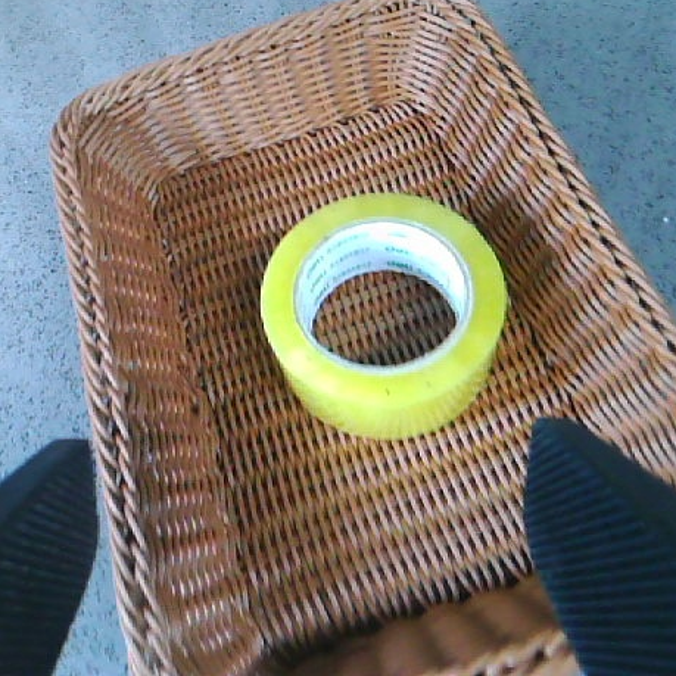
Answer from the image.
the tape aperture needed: 109 millimetres
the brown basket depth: 331 millimetres
